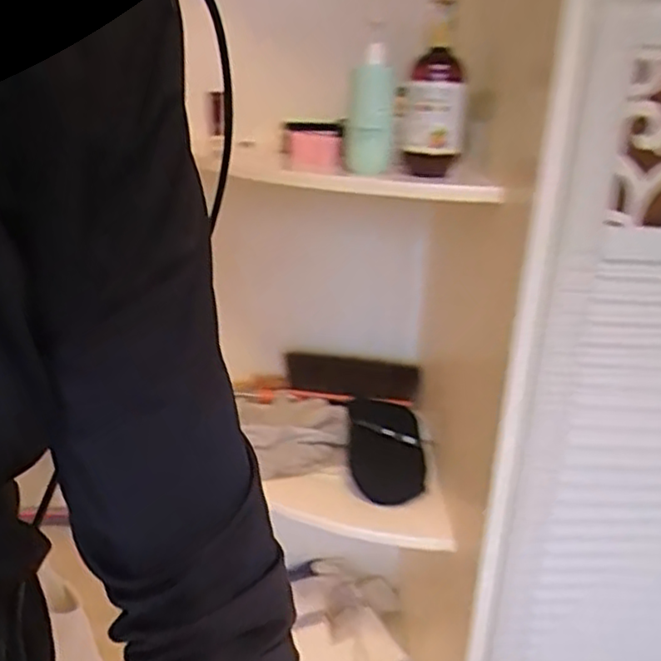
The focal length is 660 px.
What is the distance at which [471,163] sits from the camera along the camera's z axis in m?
0.979

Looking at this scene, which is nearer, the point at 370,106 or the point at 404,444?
the point at 370,106

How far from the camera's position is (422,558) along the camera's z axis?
1466 millimetres

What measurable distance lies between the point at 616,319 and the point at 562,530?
0.918ft

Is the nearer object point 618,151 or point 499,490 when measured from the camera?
point 618,151

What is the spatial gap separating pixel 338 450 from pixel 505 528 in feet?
1.276

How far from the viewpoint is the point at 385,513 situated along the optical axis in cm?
101.5

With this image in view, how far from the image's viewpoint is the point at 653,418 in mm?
757

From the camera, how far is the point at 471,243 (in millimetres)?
1314

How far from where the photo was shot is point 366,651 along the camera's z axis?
4.198ft

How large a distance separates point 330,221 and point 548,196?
547mm

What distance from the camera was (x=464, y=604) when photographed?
4.260ft

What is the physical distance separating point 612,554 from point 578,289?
1.232 ft

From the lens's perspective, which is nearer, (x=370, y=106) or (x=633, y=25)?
(x=633, y=25)

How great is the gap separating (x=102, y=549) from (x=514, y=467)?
60.6 cm

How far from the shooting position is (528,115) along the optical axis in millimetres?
831

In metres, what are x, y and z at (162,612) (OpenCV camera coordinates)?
(-0.070, 0.117, 0.276)

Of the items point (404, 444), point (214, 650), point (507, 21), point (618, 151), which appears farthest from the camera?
point (404, 444)

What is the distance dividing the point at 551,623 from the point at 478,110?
735 mm

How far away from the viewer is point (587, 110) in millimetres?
649

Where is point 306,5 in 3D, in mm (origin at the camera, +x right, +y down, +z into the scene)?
(-36, -492, 1002)

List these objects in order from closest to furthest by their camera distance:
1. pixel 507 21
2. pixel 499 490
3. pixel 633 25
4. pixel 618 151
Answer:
pixel 633 25, pixel 618 151, pixel 499 490, pixel 507 21

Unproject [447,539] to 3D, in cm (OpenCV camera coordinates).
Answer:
(16.8, 29.9, 95.0)
